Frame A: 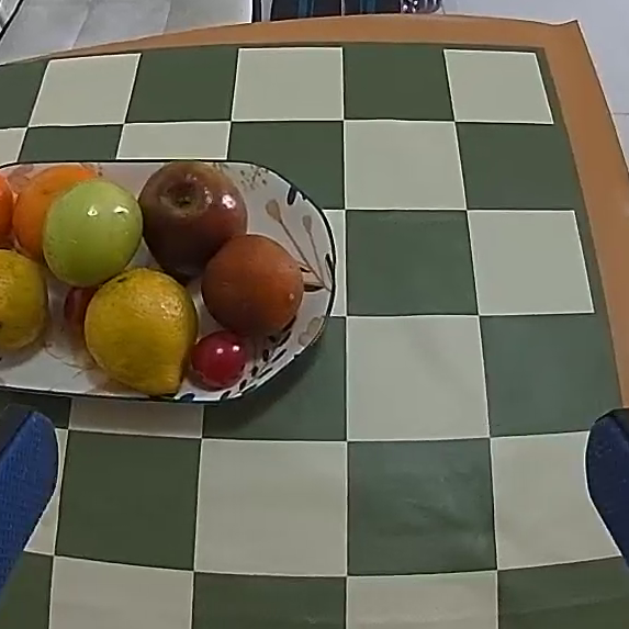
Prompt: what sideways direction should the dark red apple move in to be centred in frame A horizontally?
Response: right

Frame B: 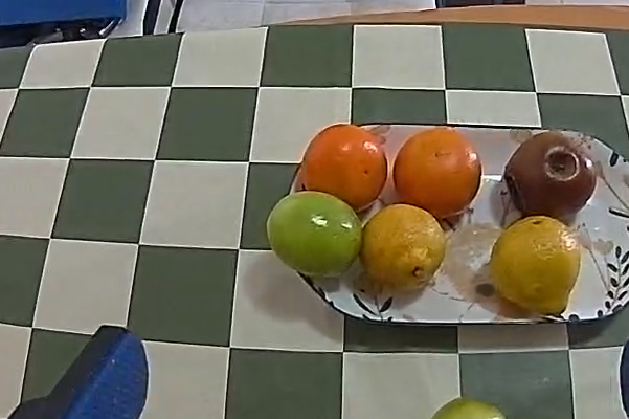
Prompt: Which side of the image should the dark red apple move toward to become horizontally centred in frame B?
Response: left

